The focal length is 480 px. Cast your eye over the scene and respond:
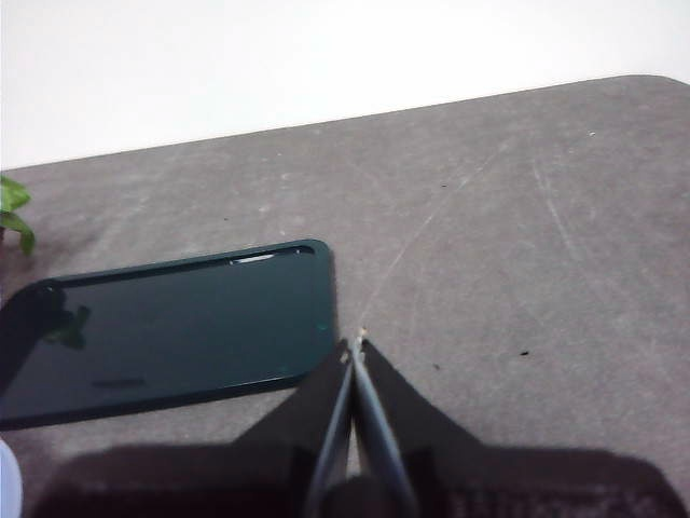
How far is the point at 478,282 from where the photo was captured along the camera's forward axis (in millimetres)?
353

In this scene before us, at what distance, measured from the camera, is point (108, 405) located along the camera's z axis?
0.968ft

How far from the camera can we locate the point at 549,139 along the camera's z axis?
0.563 meters

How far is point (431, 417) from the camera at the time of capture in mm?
89

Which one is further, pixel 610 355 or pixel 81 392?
pixel 81 392

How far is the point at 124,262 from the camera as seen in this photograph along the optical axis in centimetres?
44.7

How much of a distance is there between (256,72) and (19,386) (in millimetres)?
507

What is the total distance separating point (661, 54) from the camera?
71.4 cm

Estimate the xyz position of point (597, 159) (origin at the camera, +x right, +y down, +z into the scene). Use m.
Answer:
(0.250, -0.101, 0.501)

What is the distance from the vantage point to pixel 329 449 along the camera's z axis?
8.7cm

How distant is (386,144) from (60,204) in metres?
0.405

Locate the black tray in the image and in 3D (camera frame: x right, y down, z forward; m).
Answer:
[163, 329], at (-0.137, 0.052, 0.351)

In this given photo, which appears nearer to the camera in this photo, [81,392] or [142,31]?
[81,392]

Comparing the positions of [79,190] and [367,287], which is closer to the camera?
[367,287]

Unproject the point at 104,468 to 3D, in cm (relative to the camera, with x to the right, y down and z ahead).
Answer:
(-2.8, 2.4, 5.4)

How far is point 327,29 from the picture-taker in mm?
660

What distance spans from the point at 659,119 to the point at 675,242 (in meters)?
0.281

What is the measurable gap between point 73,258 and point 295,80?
0.385 metres
